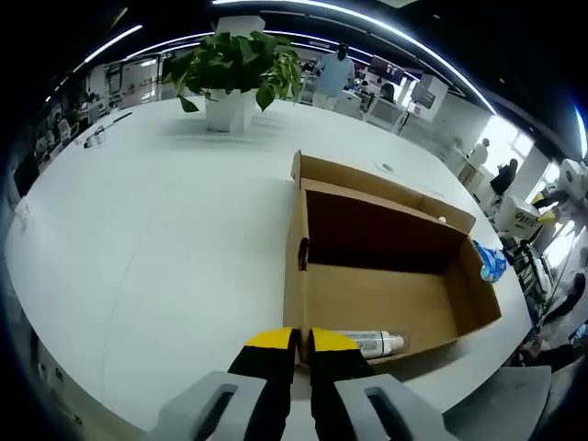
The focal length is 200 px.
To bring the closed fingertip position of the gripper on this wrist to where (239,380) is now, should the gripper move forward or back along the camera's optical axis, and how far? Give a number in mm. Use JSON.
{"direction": "back", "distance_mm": 68}

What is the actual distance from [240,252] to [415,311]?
25.2 cm

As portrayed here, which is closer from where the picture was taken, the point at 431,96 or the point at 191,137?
the point at 191,137

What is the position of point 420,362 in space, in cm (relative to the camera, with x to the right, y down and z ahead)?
(15.5, 16.2, 18.1)

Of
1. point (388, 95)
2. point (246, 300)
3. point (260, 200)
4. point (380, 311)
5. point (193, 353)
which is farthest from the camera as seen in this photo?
point (388, 95)

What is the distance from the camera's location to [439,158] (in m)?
2.716

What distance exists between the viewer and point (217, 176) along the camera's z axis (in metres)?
0.309

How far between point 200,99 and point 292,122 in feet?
1.715

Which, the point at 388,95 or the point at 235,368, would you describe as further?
the point at 388,95

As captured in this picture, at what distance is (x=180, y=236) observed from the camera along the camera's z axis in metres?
0.219

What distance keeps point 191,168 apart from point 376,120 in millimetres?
2516

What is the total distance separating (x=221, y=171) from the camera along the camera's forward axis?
0.321m

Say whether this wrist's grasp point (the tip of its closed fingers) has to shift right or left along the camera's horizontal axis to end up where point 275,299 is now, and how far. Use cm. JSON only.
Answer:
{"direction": "left", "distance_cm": 2.8}

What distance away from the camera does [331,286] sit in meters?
0.221

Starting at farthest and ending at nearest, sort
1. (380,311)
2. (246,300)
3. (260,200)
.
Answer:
(260,200) > (380,311) > (246,300)

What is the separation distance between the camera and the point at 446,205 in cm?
30.5

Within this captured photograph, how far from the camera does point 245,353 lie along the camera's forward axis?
7.7 cm

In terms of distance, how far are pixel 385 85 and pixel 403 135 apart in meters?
0.872

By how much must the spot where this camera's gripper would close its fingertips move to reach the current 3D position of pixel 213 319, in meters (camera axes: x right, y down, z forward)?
(-0.089, 0.032, 0.047)

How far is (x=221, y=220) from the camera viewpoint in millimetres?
252

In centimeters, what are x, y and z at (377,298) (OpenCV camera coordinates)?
(9.5, 7.6, 22.7)

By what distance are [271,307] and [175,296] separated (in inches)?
4.32

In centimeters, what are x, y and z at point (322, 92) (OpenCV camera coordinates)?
(25.8, -197.6, 205.0)

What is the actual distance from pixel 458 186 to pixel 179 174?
1.159 metres

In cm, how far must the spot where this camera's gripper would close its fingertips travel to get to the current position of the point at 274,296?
8.6

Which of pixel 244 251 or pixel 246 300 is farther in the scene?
pixel 244 251

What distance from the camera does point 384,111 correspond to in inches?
74.88
